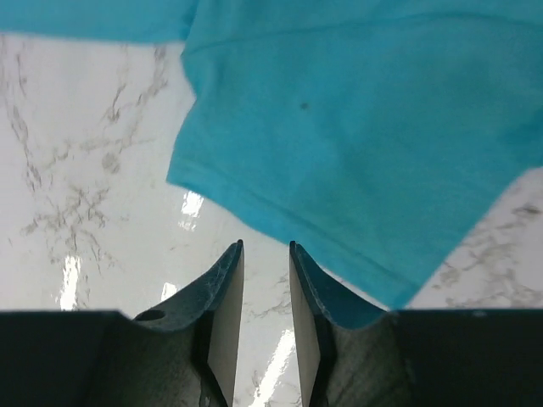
viewer distance to the cloth @ column 359, row 129 (centimetres):
18
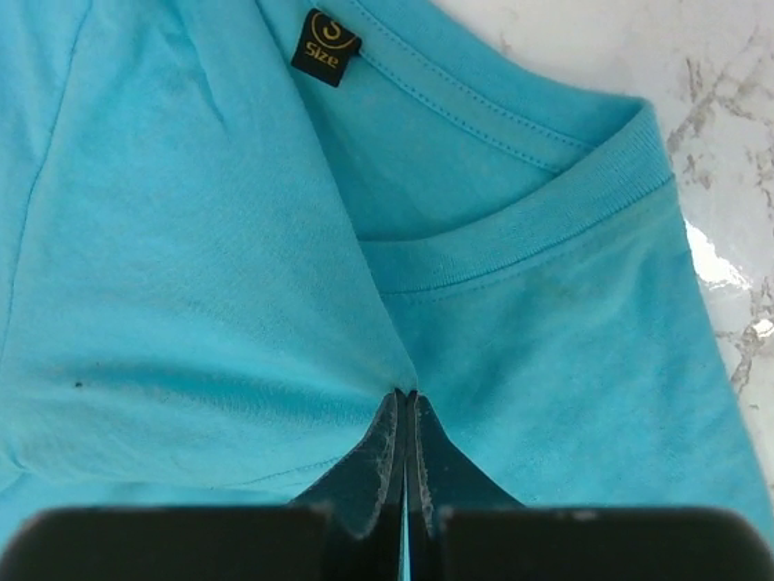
viewer distance to the teal t-shirt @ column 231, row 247 (centimetres):
17
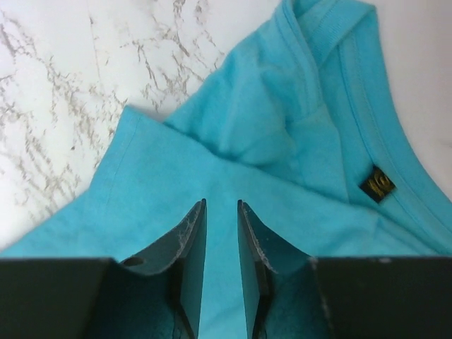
viewer distance to the teal t-shirt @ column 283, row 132 (centimetres):
17
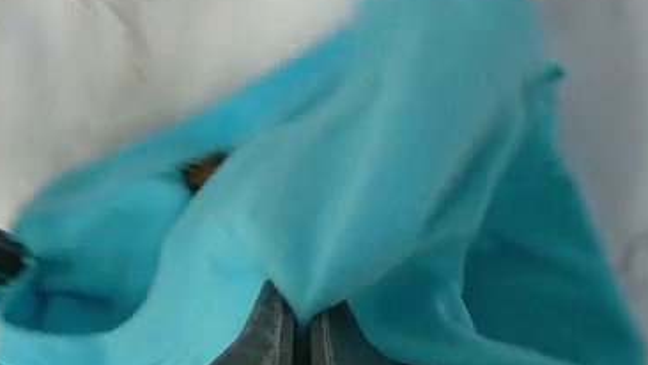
viewer distance to the cloth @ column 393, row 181 (centimetres):
13
